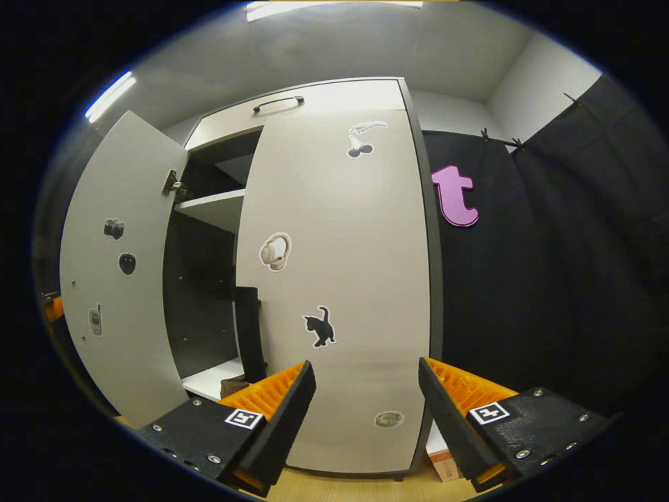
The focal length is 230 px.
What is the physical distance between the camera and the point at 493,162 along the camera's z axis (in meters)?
0.620

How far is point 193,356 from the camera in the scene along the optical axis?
14.79 inches

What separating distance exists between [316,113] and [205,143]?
24.9 centimetres

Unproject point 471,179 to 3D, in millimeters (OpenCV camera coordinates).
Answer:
(468, -290, 627)

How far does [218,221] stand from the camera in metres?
0.477

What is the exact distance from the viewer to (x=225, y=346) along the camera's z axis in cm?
50.8

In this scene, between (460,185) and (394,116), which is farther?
(460,185)

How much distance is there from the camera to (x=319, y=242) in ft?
0.858

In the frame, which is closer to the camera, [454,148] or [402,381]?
[402,381]

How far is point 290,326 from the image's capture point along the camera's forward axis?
0.817 ft

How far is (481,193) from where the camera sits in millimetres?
609

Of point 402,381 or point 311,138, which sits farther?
point 311,138

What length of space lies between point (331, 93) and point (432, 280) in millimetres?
419

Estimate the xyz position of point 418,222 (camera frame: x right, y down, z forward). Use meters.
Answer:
(0.098, -0.038, 0.245)

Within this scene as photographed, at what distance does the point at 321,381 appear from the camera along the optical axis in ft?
0.754

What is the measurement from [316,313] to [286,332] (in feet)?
0.158

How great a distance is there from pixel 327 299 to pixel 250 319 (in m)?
0.094
